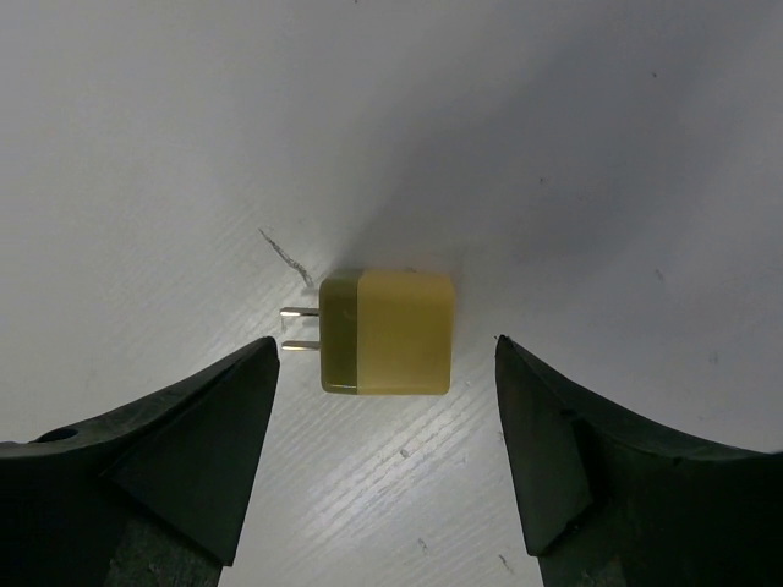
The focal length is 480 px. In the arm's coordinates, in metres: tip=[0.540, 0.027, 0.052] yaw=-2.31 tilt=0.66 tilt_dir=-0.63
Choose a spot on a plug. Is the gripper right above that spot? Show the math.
Plug: at (387, 333)
Spot straight below the gripper: (386, 344)
Gap right in the picture ~ 0.000 m
Gap up in the picture ~ 0.004 m
Picture right, in the arm's axes = (cos(yaw), sin(yaw)) = (cos(-2.31), sin(-2.31)) = (-0.674, -0.739)
Picture up, in the arm's axes = (-sin(yaw), cos(yaw)) = (0.739, -0.674)
Move = gap right * picture right + gap up * picture up = 0.000 * (-0.674, -0.739) + 0.004 * (0.739, -0.674) = (0.003, -0.003) m
Target = tip + move = (0.540, 0.027) + (0.003, -0.003) = (0.543, 0.024) m
Distance to move = sqrt(0.003**2 + (-0.003)**2) = 0.004 m
Lined up (within 0.02 m)? 0.004 < 0.02, so yes
